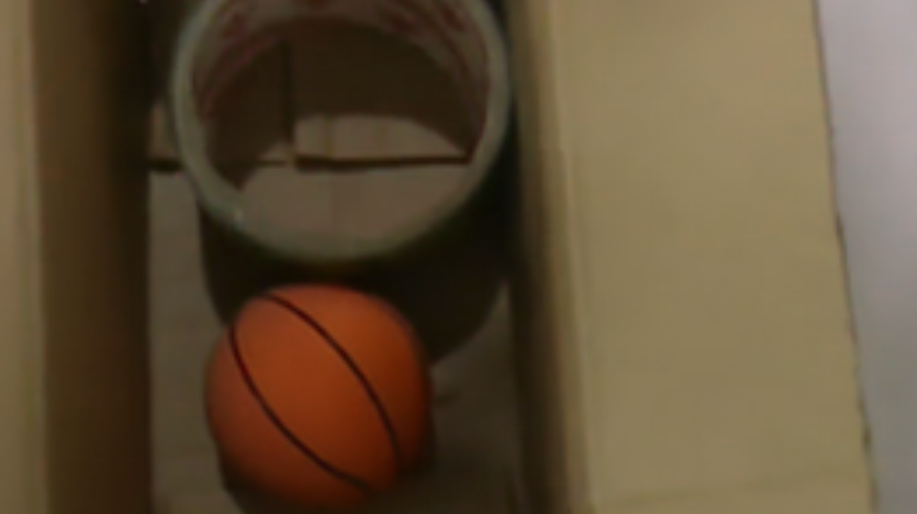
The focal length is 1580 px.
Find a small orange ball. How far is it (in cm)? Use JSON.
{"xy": [316, 372], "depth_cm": 39.4}
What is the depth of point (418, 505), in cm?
44.2
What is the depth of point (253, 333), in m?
0.398
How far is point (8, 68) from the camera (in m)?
0.311
